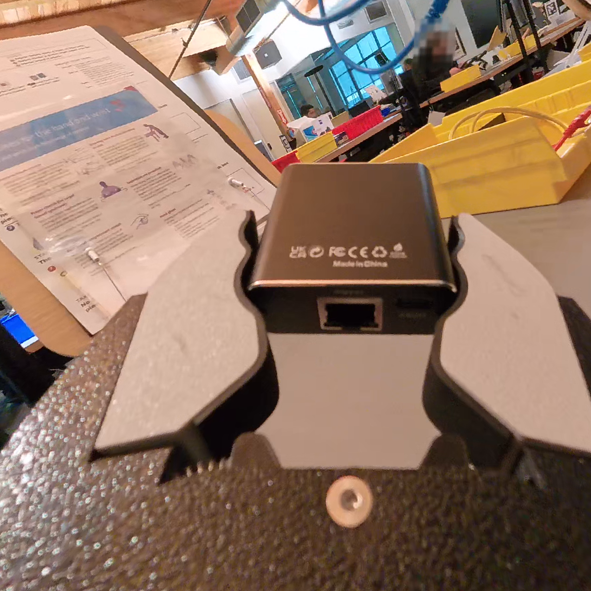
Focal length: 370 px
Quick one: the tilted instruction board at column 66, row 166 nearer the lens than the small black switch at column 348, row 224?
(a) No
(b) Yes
(a) No
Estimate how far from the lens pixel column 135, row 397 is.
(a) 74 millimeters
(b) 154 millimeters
(a) 74 millimeters
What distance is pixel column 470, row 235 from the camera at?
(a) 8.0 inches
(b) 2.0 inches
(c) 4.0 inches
(c) 4.0 inches
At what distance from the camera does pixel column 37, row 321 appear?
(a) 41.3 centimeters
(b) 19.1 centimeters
(a) 41.3 centimeters
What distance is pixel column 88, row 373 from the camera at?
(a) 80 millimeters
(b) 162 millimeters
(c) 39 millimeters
(a) 80 millimeters
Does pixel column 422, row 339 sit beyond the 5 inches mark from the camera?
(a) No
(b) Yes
(b) Yes
